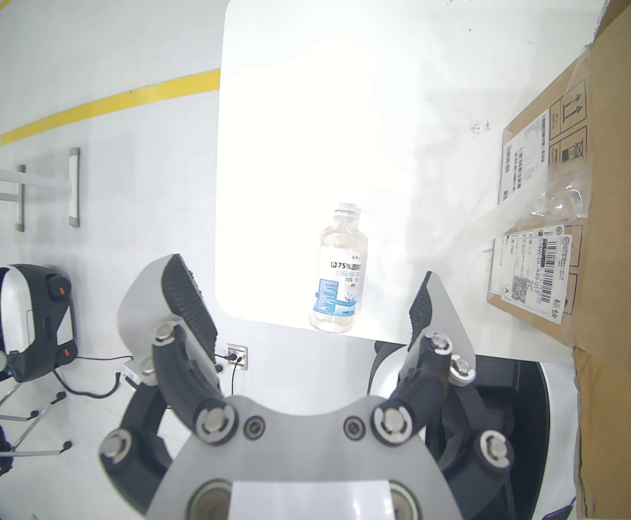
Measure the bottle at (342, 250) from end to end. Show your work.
Physical span ≈ 17.8 cm
Edge pixels: (331, 331), (349, 202)
Apparent span = √((349 - 331)² + (331 - 202)²) = 130 px
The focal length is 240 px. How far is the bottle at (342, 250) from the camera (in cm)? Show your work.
Depth = focal length · physical span / apparent span = 240 · 17.8 / 130 = 32.9 cm
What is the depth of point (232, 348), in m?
1.120
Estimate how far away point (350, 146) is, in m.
0.353
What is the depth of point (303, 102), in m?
0.366
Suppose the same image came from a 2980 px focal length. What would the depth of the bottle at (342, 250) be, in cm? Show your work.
Depth = focal length · physical span / apparent span = 2980 · 17.8 / 130 = 408.0 cm
